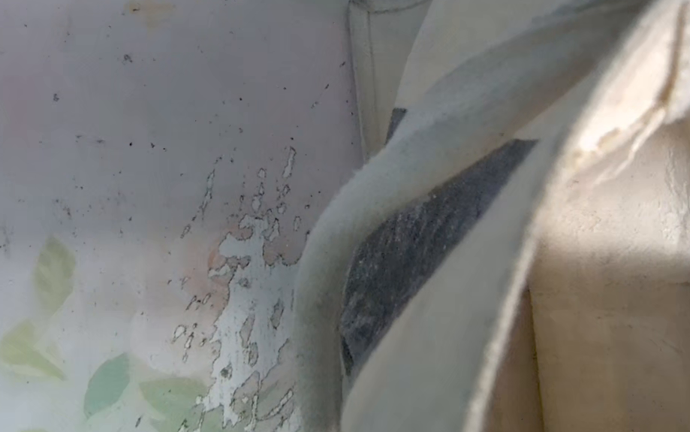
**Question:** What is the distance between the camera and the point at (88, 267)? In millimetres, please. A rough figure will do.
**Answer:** 252

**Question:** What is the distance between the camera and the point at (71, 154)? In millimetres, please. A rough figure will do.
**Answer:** 255

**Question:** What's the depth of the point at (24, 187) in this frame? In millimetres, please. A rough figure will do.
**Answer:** 248

